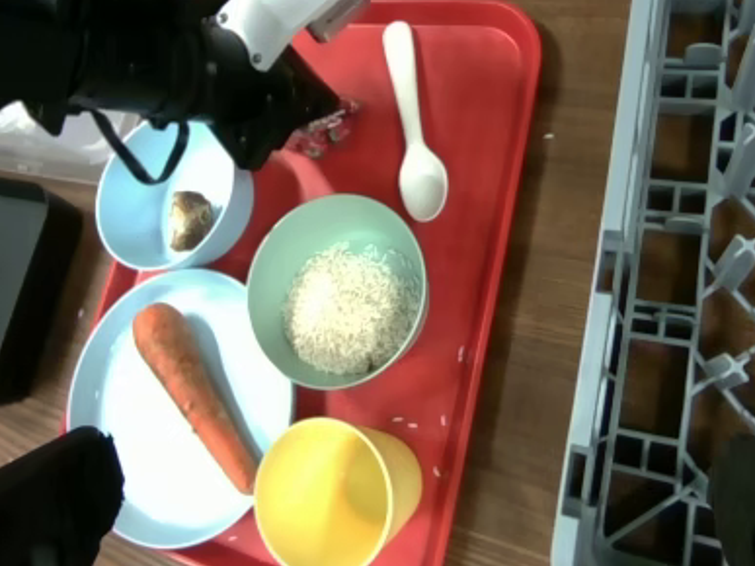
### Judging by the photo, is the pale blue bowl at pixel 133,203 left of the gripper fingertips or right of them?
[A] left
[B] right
[A] left

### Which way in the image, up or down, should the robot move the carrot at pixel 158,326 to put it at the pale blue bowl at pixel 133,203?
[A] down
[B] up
[B] up

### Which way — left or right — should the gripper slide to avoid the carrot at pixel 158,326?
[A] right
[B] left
[A] right

